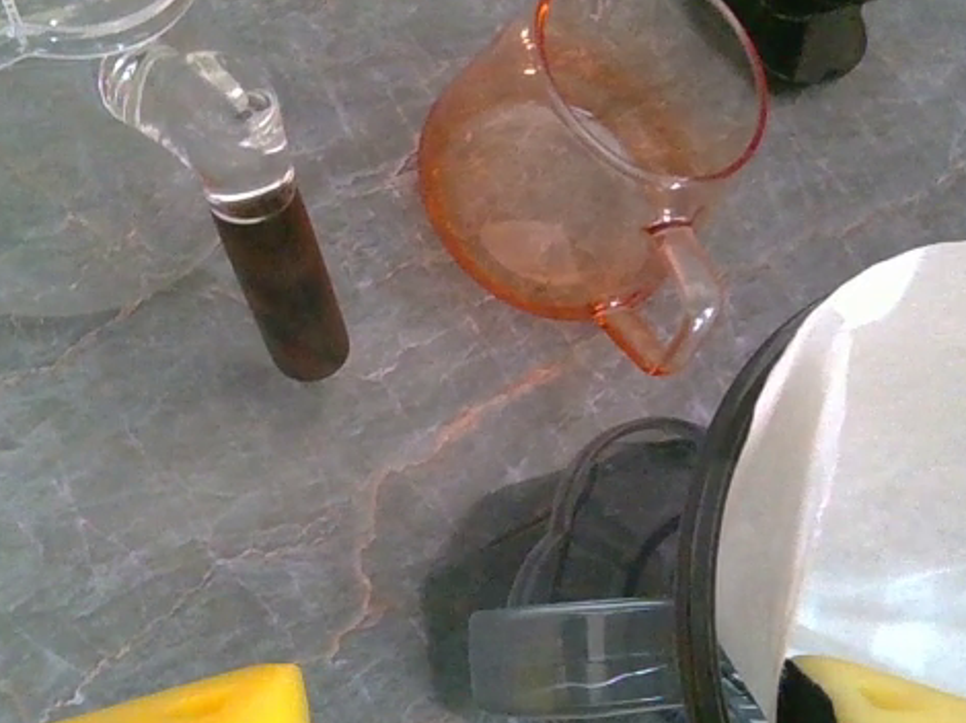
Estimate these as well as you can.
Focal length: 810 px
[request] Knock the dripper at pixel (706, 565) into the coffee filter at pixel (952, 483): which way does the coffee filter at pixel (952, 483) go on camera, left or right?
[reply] right
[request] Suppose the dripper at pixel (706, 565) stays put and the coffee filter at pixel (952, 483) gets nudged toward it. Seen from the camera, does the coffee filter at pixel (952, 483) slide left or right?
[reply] left
